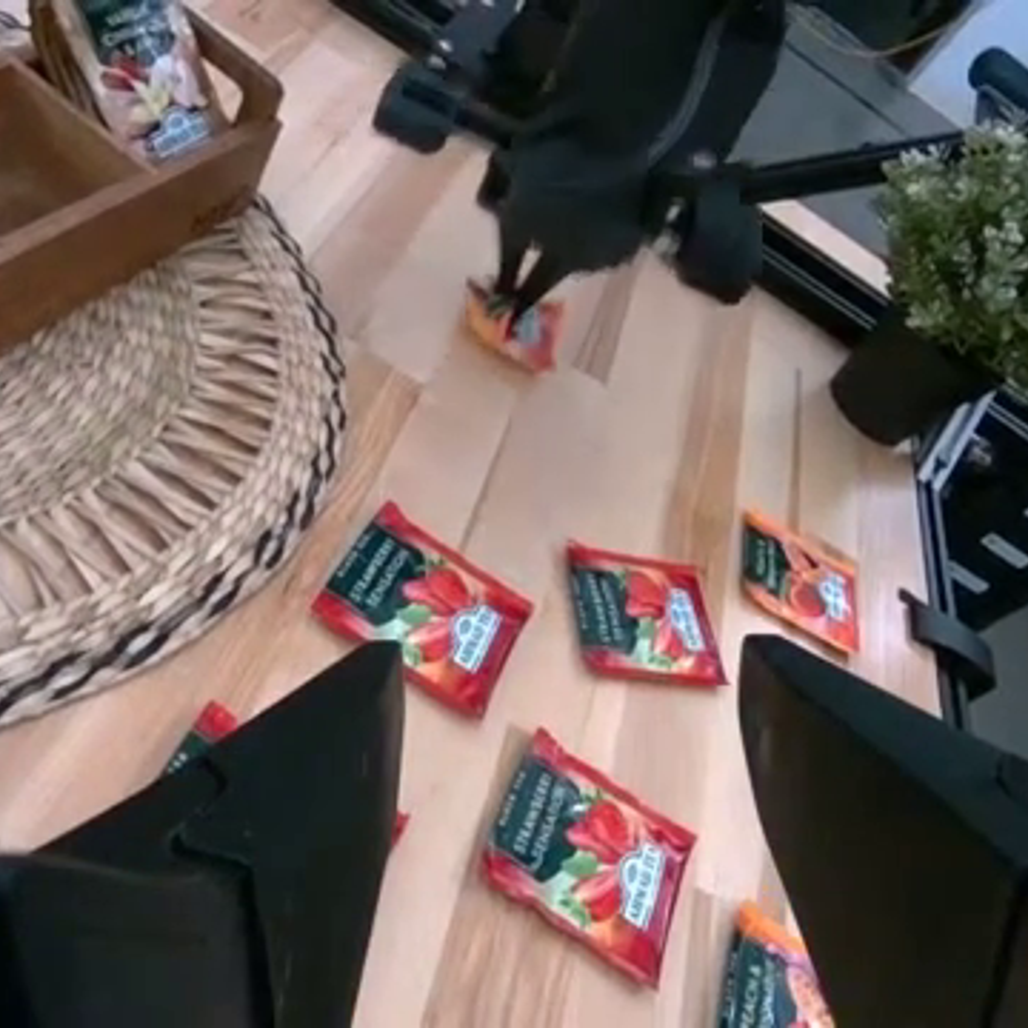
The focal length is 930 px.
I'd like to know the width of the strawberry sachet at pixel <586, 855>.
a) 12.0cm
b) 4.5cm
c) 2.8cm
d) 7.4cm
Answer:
d
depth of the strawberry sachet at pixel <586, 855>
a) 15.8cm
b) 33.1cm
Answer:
b
